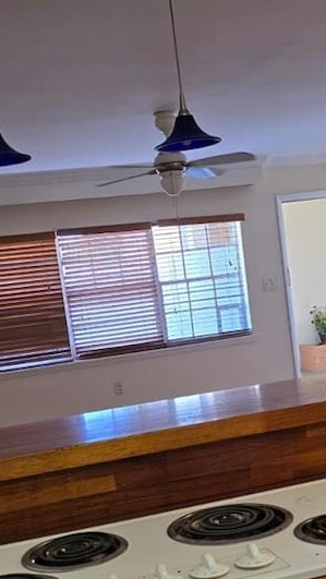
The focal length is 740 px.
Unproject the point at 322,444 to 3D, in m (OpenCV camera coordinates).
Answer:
(0.34, 0.33, 1.56)

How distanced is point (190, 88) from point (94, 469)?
10.3 ft

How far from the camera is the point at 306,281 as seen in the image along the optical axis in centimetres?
1004

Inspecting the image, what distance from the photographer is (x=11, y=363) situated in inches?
252

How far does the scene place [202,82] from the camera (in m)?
4.12

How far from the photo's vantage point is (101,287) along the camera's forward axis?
21.9 ft

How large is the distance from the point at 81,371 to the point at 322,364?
3655 millimetres

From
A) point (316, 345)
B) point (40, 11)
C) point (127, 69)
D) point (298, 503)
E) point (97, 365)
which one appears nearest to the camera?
point (298, 503)

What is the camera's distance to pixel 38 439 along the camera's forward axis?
156cm

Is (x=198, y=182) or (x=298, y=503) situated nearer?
(x=298, y=503)

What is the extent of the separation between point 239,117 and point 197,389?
2729 millimetres

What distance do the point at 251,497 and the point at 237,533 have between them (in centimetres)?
24

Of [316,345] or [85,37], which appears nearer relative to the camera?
[85,37]

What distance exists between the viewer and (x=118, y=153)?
5.88 meters

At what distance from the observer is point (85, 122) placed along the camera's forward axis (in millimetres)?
4732

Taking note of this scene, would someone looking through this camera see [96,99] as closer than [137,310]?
Yes

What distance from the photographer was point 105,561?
3.87 ft

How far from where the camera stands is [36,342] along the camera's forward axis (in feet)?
21.2

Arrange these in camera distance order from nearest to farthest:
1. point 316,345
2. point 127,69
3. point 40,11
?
point 40,11 < point 127,69 < point 316,345

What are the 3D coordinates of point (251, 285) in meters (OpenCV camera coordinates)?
(0.83, -0.03, 6.99)

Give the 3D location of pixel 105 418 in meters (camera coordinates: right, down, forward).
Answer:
(-0.14, 0.31, 1.78)

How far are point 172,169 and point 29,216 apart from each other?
2.51 metres

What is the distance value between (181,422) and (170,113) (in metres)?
3.29
